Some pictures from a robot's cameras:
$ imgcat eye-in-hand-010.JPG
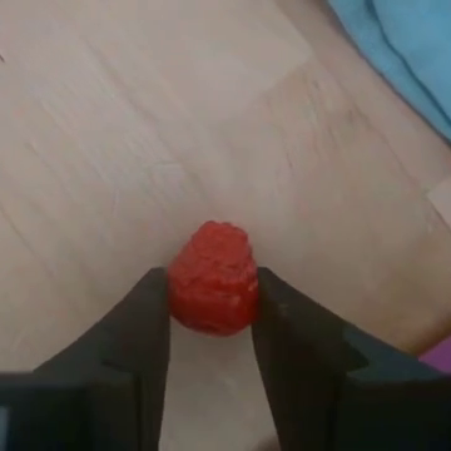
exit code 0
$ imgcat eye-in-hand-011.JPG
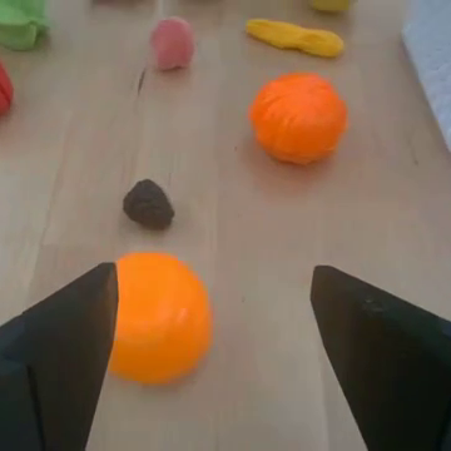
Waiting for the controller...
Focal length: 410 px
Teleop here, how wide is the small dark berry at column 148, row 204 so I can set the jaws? 1.1 inches
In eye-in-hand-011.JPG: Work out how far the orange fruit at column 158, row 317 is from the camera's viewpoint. 5.9 inches
